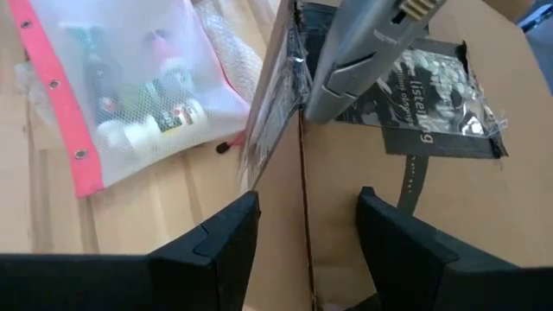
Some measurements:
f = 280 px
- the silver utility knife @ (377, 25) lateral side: right
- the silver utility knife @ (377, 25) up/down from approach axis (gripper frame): up by 6 centimetres
